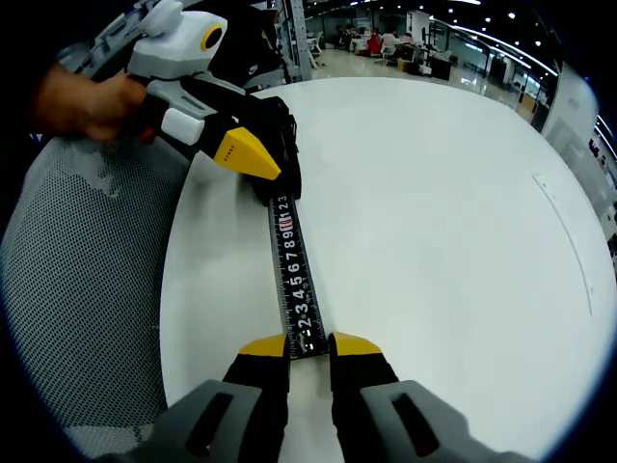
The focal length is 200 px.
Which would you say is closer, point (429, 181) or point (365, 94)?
point (429, 181)

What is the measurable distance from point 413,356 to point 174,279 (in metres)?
0.212

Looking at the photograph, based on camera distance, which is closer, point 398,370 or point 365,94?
point 398,370

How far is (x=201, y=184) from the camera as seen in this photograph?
227 millimetres

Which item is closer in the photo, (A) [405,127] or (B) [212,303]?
(B) [212,303]

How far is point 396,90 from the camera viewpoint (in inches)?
13.99

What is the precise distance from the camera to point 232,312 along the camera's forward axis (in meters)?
0.142

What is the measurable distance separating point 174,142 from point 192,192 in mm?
119

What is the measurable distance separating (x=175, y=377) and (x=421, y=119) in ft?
1.551

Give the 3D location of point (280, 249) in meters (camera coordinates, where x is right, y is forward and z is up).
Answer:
(-0.023, 0.146, -0.008)

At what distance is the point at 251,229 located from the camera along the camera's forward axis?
18.1 cm

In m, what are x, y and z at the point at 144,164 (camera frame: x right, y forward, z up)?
(-0.228, 0.193, 0.101)

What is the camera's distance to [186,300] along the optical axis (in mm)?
149

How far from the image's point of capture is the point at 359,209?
180 millimetres

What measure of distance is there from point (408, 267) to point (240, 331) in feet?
0.450

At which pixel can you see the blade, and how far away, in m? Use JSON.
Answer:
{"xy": [292, 270], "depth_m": 0.137}

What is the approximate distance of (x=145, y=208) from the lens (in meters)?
0.187

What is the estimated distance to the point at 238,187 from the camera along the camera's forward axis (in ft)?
0.700
